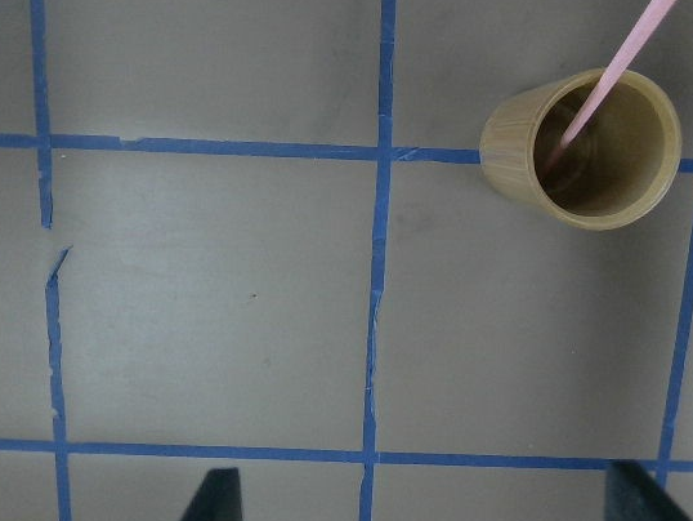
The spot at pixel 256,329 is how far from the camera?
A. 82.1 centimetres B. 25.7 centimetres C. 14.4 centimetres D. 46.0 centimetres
D.
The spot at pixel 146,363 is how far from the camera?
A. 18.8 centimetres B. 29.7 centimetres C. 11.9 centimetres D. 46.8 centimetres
D.
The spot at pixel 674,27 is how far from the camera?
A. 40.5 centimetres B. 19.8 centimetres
A.
